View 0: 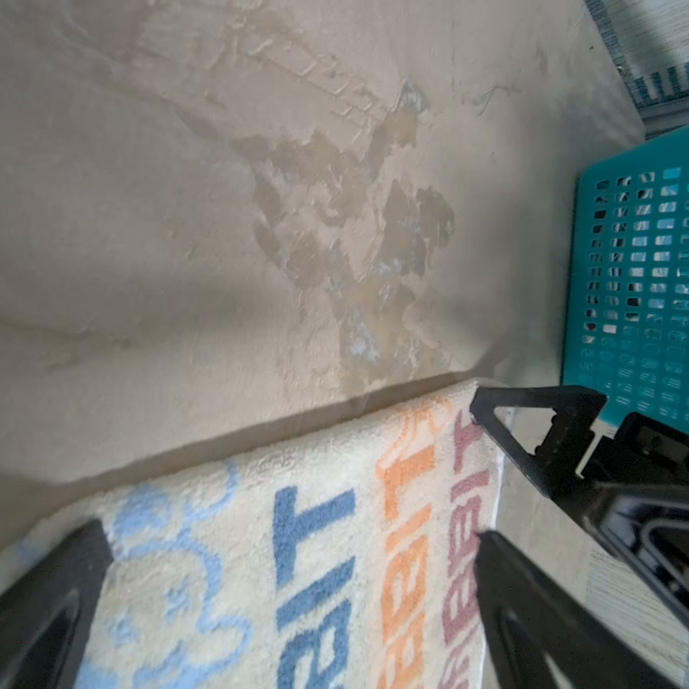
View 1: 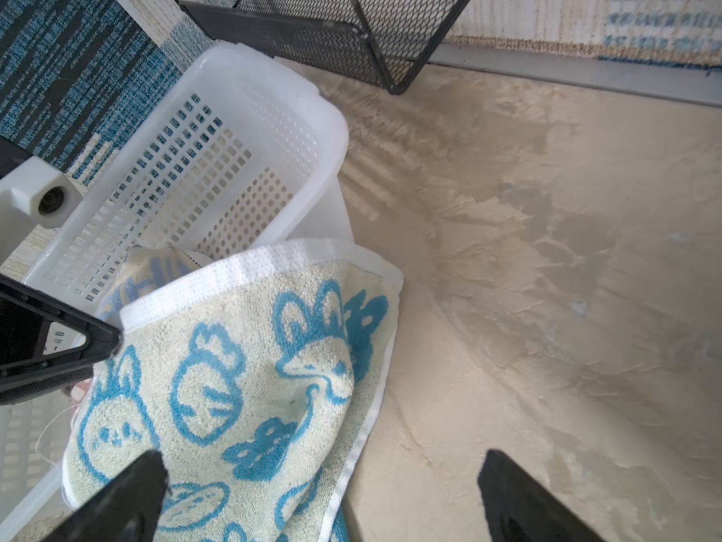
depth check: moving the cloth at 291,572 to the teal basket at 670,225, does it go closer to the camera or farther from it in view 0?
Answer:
farther
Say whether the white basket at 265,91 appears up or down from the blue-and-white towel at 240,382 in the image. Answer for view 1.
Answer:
up
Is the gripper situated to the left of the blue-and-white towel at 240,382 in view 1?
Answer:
No.
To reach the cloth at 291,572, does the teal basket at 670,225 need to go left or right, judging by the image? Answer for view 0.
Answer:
left
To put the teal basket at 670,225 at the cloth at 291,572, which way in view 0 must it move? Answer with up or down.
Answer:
down
